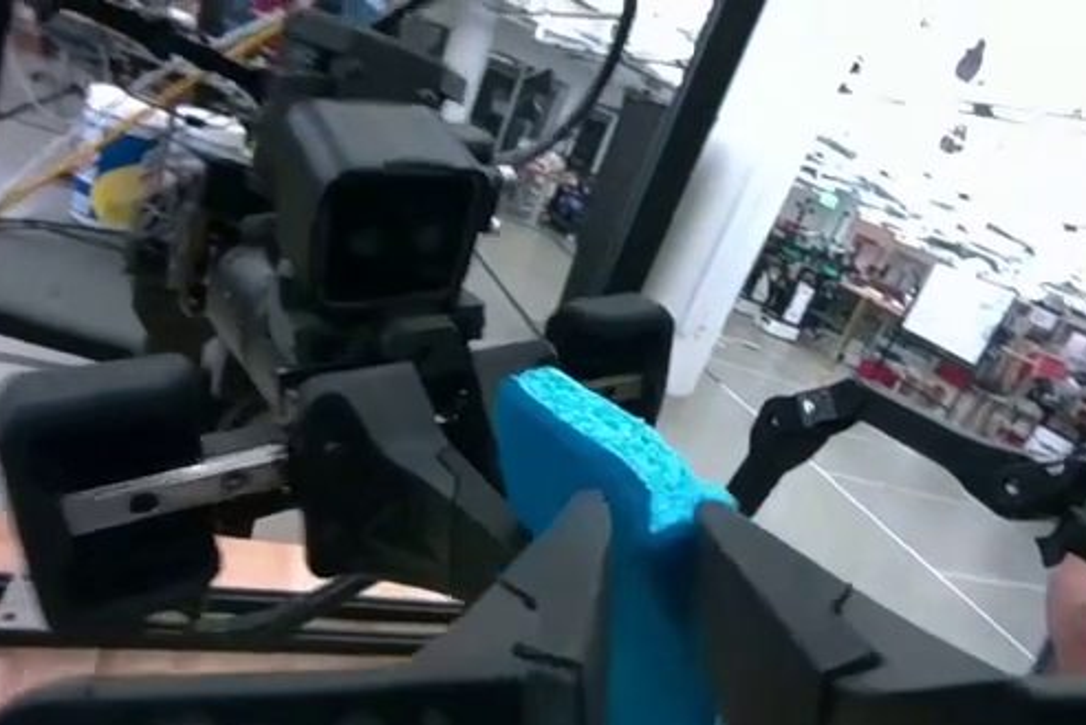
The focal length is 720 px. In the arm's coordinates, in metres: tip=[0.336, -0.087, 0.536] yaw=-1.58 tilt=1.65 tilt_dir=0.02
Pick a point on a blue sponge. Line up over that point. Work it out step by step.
Blue sponge: at (580, 448)
Spot straight below the gripper: (660, 528)
Offset right in the image ≈ -0.014 m
Offset up in the image ≈ 0.021 m
Image right, in the arm's axes = (cos(yaw), sin(yaw)) = (cos(-1.58), sin(-1.58)) = (-0.009, -1.000)
Image up, in the arm's axes = (-sin(yaw), cos(yaw)) = (1.000, -0.009)
Move = offset right × image right + offset up × image up = -0.014 × (-0.009, -1.000) + 0.021 × (1.000, -0.009) = (0.021, 0.014) m
New position = tip + move = (0.336, -0.087) + (0.021, 0.014) = (0.357, -0.073) m
Distance to move = √(0.021² + 0.014²) = 0.025 m
Lined up to begin with (within 0.02 m)? 0.025 ≥ 0.02, so no
